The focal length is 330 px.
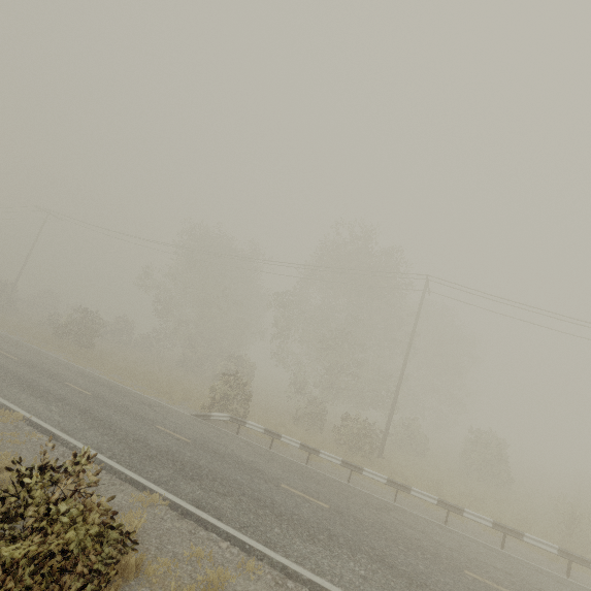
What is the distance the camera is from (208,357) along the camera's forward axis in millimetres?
34651

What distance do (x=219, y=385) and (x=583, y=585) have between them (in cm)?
1653

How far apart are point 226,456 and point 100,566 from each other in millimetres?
8631

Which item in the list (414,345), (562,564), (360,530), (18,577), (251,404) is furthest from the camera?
(414,345)

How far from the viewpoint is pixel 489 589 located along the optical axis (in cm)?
849

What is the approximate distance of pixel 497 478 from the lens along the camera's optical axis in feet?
72.4

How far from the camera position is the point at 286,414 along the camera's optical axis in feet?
82.5

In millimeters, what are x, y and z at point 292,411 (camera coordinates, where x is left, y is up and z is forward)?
(235, -9510, 26428)

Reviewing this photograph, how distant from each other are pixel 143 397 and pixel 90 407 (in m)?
4.49

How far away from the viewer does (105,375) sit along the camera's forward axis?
20915mm

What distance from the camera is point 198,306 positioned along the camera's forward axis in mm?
33371

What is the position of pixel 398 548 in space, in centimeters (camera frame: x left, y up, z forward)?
(-299, -735, 926)

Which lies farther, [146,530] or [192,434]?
[192,434]

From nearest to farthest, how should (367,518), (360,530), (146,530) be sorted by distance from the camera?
(146,530) < (360,530) < (367,518)

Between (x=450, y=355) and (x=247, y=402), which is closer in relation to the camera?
(x=247, y=402)

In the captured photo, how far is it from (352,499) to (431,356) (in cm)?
3026

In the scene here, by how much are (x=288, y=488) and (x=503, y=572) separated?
22.8ft

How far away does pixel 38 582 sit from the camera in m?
4.01

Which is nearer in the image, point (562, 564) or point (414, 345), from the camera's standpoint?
point (562, 564)

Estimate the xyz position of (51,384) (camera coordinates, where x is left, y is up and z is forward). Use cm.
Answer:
(1111, -411, 1485)
